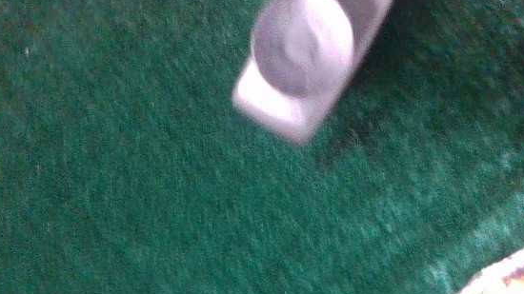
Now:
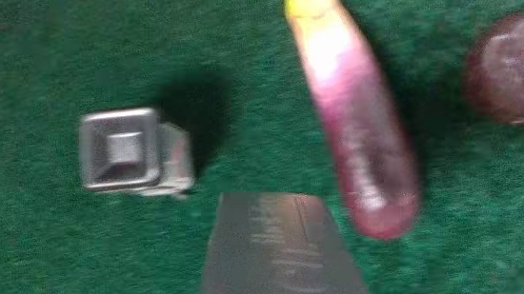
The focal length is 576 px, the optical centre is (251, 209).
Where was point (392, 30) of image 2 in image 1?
out of view
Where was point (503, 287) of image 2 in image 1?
out of view
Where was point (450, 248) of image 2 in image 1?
out of view
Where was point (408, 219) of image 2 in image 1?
out of view
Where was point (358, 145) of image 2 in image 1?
out of view
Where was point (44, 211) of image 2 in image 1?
out of view
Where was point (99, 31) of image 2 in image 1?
out of view
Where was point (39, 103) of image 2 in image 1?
out of view
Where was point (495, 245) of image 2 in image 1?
out of view
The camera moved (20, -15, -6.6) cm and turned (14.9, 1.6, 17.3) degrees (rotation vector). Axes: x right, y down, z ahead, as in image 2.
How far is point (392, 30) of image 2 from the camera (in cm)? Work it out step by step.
In image 1: out of view, so can't triangulate
Depth ~ 36.4 cm
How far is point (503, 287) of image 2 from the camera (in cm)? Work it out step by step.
In image 1: out of view, so can't triangulate
Depth ~ 34.1 cm
